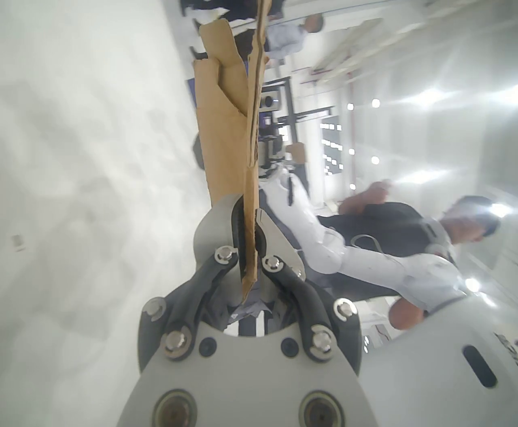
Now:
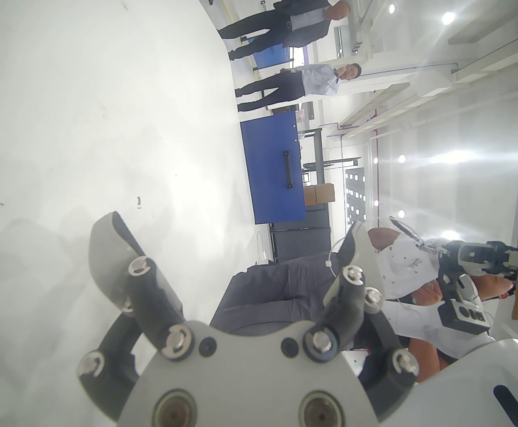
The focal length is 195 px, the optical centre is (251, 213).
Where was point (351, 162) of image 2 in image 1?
[325, 112]
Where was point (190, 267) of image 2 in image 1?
[131, 286]
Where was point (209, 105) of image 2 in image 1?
[130, 66]
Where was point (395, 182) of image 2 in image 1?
[370, 129]
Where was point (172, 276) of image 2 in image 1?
[103, 309]
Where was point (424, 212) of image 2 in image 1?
[397, 157]
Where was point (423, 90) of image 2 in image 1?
[396, 26]
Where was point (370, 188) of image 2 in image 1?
[346, 136]
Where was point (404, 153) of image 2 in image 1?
[378, 97]
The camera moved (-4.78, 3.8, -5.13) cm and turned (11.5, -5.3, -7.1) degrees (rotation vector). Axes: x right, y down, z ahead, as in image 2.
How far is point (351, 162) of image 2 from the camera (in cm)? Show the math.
Match in image 1: (325, 112)
Lens distortion: small
With the camera's turn undone = (325, 112) rotated by (-11.5, 5.3, 7.1) degrees = (349, 165)
Shift in y = 165 - 162 = 3 px, too small to triangulate
Depth ≈ 352.0 cm
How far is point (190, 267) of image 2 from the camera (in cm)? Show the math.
Match in image 1: (131, 286)
Lens distortion: small
With the camera's turn undone = (131, 286) rotated by (-11.5, 5.3, 7.1) degrees = (134, 313)
Shift in x = 134 - 190 = -56 px
Pixels from centre = 134 - 251 = -117 px
Depth = (focal length · move right - pixels from centre · move ahead) / shift = (195 · (-4.78) - (-117) · (-5.13)) / (-56) = (-932.1 - 600.21) / (-56) = -1532.31 / (-56) = 27.4 cm
